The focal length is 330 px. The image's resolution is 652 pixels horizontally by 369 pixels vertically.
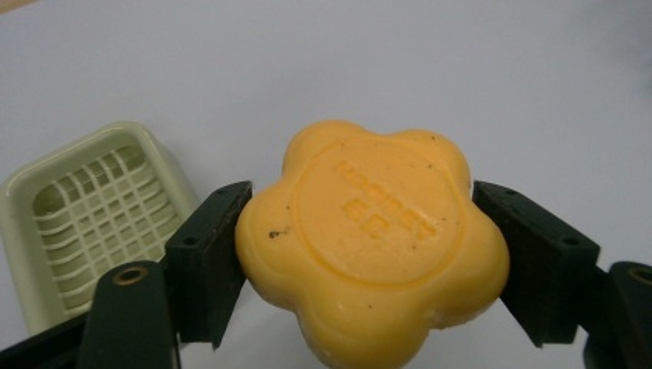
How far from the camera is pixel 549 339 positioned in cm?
6.9

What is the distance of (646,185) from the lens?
0.208m

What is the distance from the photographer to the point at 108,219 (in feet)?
0.609

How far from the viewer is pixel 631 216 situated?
199 millimetres

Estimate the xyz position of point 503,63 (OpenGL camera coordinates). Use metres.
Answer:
(0.134, 0.091, -0.250)

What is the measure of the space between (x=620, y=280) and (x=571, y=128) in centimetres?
20.7

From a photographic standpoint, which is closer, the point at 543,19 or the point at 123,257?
the point at 123,257

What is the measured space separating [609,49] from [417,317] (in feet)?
1.006

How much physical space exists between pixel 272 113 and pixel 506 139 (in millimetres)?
160

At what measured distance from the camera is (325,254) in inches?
2.62

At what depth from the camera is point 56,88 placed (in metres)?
0.247

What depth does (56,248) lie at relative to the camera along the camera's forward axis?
0.176 m

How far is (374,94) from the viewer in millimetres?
239

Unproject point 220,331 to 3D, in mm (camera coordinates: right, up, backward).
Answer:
(-23, -32, -73)

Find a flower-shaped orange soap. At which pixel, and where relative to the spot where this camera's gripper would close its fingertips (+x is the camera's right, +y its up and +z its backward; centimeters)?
(372, 237), offset (0.0, -0.3, 4.6)

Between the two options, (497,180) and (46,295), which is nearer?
(46,295)

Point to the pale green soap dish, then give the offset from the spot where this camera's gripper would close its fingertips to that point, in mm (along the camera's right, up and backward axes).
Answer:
(88, 223), offset (-142, -14, -71)

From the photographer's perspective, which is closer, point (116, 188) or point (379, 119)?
point (116, 188)

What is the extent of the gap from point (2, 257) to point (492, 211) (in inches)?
10.13
